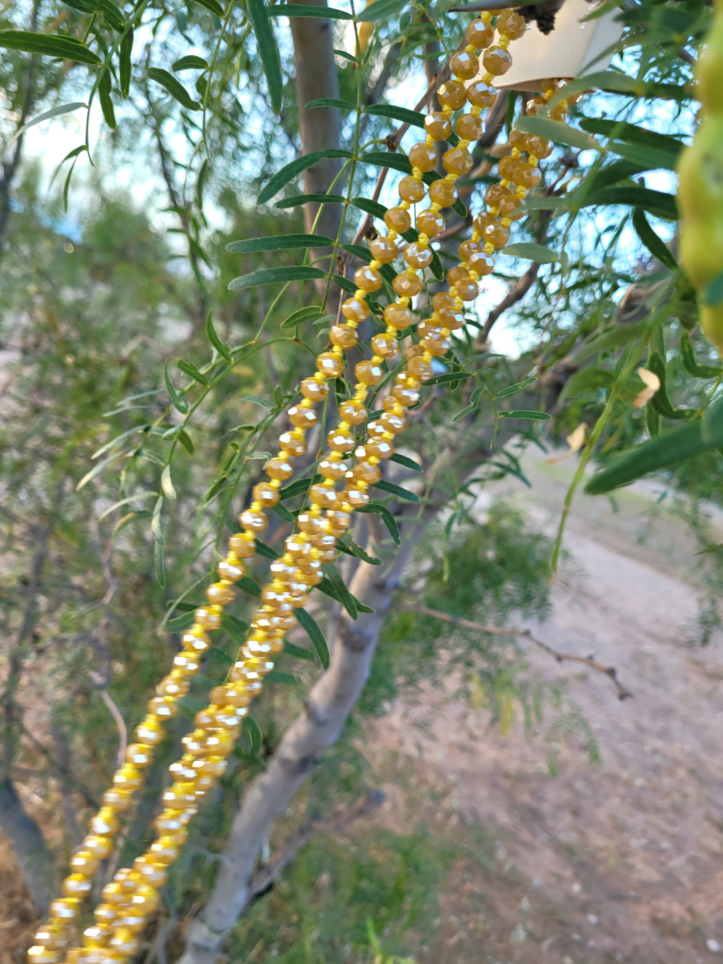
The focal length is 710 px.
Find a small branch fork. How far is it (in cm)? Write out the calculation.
Location: (533, 640)
Endpoints: (415, 604), (631, 694)
Span in the image = √((631 - 415)² + (694 - 604)²) = 234 px
Physical span ≈ 17.8 cm
Distance from the camera = focal length · physical span / span in the image = 710 · 17.8 / 234 = 54.0 cm
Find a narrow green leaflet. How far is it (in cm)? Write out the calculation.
Location: (279, 243)
Endpoints: (226, 247), (333, 239)
Span in the image = √((333 - 226)² + (247 - 239)²) = 107 px
Physical span ≈ 3.6 cm
Distance from the camera = focal length · physical span / span in the image = 710 · 3.6 / 107 = 23.9 cm
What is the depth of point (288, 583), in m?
0.232
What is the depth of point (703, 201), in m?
0.125
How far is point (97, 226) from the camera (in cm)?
75.3
